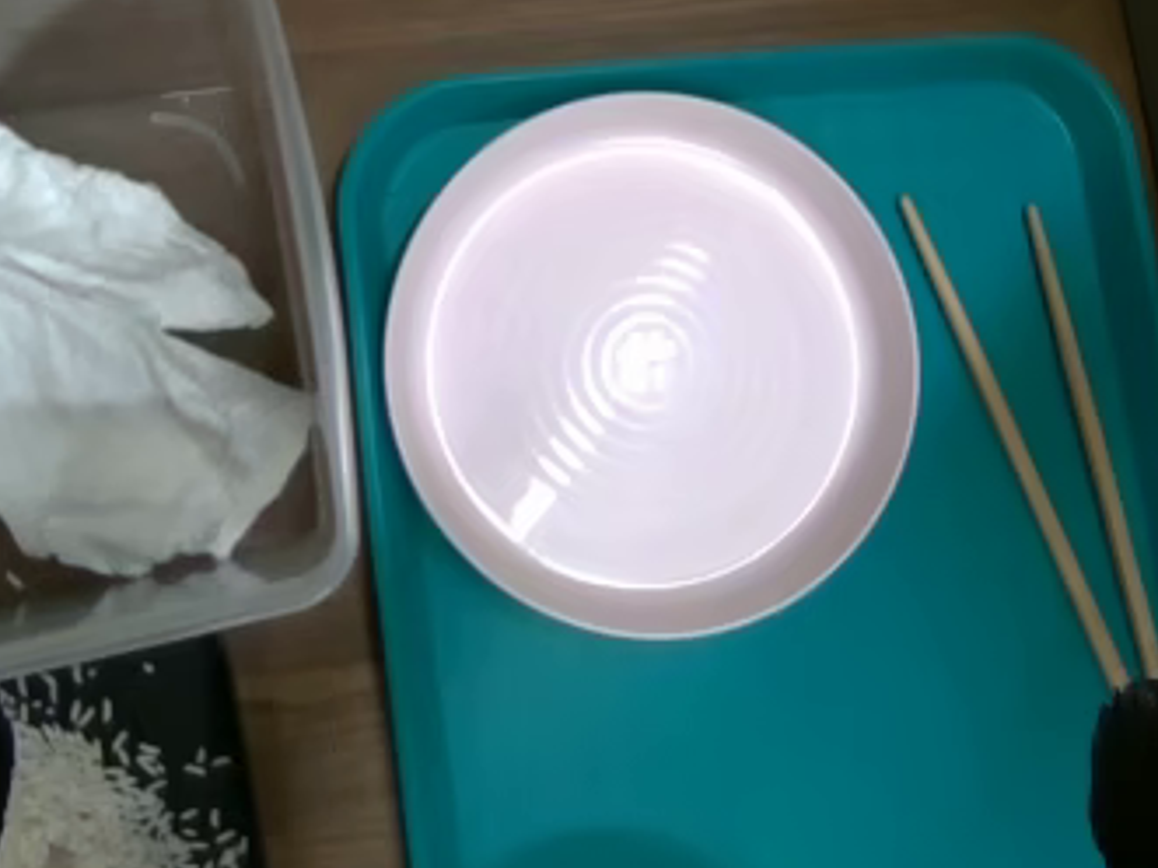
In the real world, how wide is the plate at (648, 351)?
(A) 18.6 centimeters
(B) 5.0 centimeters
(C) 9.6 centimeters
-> A
